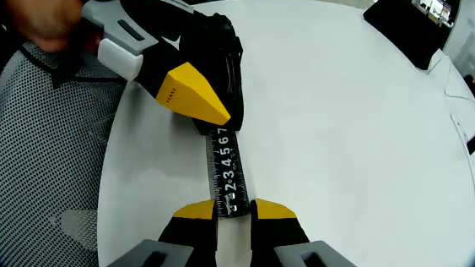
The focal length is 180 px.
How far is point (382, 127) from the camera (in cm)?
15.8
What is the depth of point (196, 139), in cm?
16.4
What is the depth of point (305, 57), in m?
0.230
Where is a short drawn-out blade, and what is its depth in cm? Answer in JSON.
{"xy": [226, 167], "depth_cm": 11.9}
